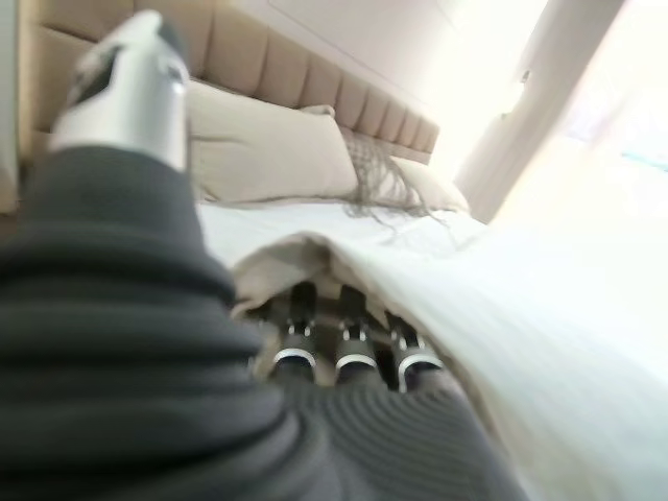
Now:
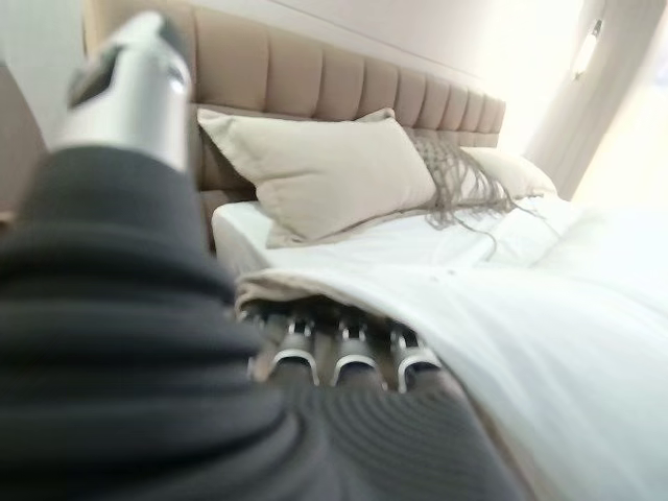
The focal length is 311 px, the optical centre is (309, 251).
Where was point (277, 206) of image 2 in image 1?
[197, 166]
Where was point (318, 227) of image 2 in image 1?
[235, 192]
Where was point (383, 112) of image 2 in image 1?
[323, 108]
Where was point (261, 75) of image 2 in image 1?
[202, 43]
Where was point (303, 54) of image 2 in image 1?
[247, 33]
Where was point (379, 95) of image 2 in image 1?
[321, 91]
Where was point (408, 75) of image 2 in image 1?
[350, 80]
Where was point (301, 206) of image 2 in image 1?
[221, 170]
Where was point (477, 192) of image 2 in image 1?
[394, 194]
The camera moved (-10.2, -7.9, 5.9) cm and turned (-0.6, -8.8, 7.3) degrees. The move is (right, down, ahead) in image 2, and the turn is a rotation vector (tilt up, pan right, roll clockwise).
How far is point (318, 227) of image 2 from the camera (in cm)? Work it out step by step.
Same point in image 1: (235, 192)
Lens distortion: small
Without the rotation = (235, 192) rotated by (0.6, 8.8, -7.3) degrees = (277, 197)
Shift in x = 277 − 318 = -41 px
Pixels from centre = 277 − 309 = -32 px
Depth = (focal length × move right − pixels from centre × move ahead) / shift = (311 × (-10.2) − (-32) × 5.9) / (-41) = (-3172.2 − (-188.8)) / (-41) = -2983.4 / (-41) = 72.8 cm
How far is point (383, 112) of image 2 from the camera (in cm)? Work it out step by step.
Same point in image 1: (323, 108)
Lens distortion: small
Without the rotation = (323, 108) rotated by (0.6, 8.8, -7.3) degrees = (353, 98)
Shift in x = 353 − 383 = -30 px
Pixels from centre = 353 − 309 = 44 px
Depth = (focal length × move right − pixels from centre × move ahead) / shift = (311 × (-10.2) − 44 × 5.9) / (-30) = (-3172.2 − 259.6) / (-30) = -3431.8 / (-30) = 114.4 cm
